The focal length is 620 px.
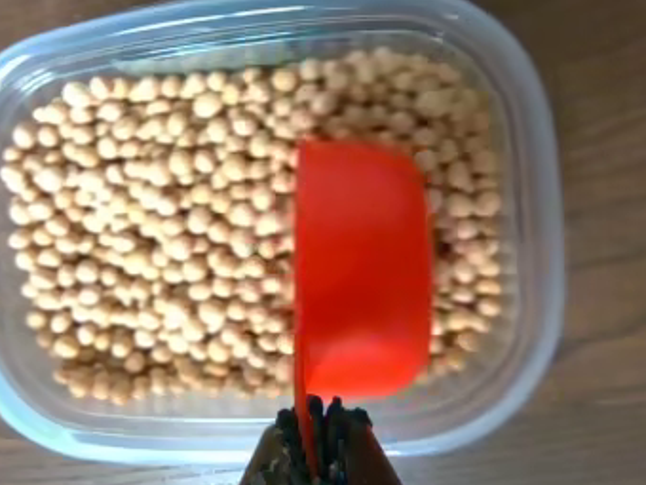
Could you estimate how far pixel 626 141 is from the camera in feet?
0.698

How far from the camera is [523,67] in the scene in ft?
0.485

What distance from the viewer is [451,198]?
165 mm

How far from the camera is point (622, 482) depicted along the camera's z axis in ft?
0.723

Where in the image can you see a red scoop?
[361,280]

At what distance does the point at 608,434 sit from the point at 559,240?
10.4 cm

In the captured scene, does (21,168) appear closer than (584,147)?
Yes

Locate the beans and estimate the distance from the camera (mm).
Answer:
(154, 252), 177 mm

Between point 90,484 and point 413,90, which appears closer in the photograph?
point 413,90

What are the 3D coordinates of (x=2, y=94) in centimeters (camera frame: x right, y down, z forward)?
(-8.7, -4.0, 16.3)

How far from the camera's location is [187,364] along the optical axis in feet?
0.581

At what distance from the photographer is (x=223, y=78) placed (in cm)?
17.0

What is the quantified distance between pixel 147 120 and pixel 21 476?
169 millimetres

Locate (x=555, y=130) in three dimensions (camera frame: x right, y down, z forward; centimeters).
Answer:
(8.0, -3.8, 21.5)

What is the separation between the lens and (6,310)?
17.3 centimetres

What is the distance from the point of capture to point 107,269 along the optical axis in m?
0.179

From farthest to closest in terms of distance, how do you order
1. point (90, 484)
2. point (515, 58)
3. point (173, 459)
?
point (90, 484) → point (173, 459) → point (515, 58)

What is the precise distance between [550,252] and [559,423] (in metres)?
0.096
